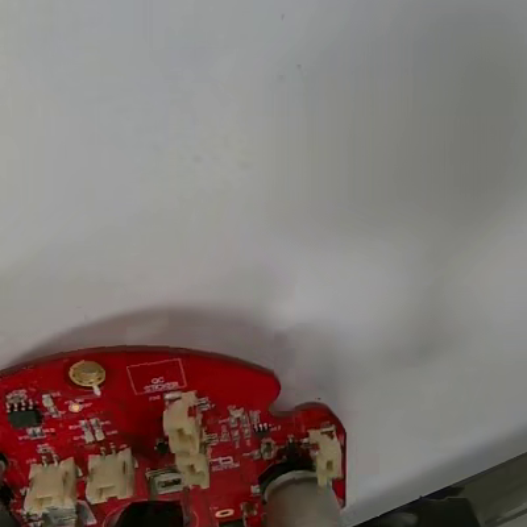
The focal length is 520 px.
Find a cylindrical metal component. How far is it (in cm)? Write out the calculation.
Location: (303, 526)
Opposite edges: (267, 524), (340, 517)
Span in the image = √((340 - 267)² + (524 - 517)²) = 73 px
True span ≈ 1.6 cm
Distance from the camera = focal length × true span / span in the image = 520 × 1.6 / 73 = 11.4 cm
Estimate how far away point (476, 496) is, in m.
0.14
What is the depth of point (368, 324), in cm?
11.7
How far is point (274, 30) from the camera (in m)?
0.09
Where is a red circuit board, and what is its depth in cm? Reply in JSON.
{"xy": [233, 409], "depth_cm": 10.2}
